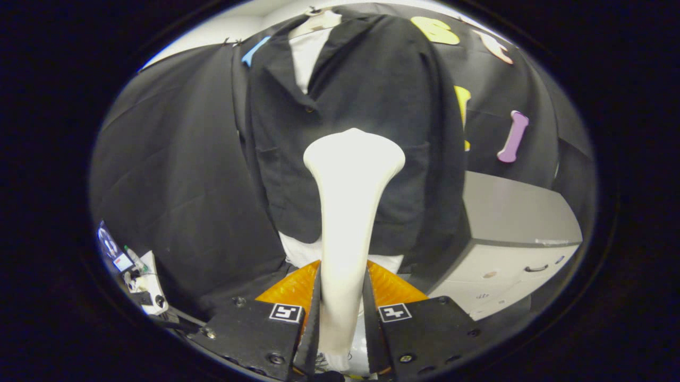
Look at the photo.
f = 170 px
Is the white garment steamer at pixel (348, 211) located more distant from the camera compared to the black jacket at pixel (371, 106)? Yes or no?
No.

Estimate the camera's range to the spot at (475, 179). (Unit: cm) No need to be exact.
34 centimeters.

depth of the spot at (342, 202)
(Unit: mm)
132 millimeters.

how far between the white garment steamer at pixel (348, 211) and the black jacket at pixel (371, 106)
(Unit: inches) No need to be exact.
8 inches.

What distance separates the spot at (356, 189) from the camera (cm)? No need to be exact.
14 centimeters.

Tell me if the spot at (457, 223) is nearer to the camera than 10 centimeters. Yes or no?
No.

